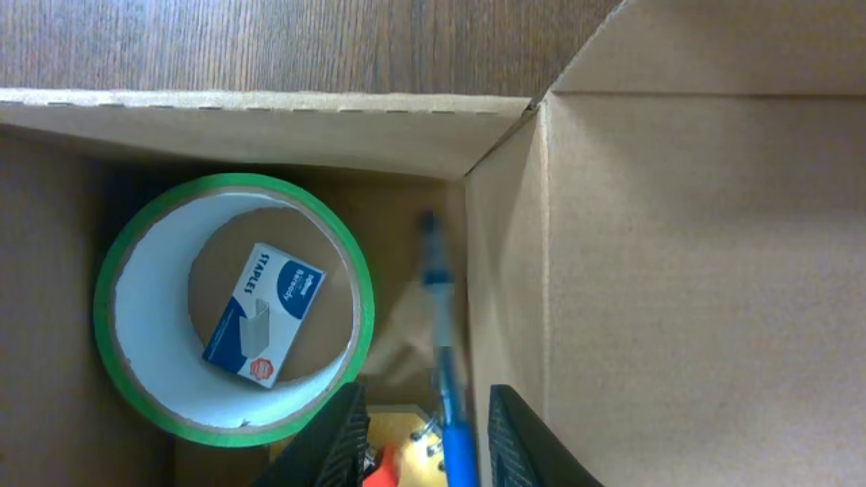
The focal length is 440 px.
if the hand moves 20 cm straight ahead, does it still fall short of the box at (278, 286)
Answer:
no
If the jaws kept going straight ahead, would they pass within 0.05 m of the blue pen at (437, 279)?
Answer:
yes
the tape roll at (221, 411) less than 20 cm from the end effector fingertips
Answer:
yes
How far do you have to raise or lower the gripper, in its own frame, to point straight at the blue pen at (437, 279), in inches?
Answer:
down: 1 in
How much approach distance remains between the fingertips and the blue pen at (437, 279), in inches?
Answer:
4 in
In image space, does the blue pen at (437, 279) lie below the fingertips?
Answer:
no
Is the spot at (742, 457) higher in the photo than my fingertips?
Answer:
no
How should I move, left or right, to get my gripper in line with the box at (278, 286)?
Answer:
left
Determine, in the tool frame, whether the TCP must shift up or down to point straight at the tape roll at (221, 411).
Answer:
down
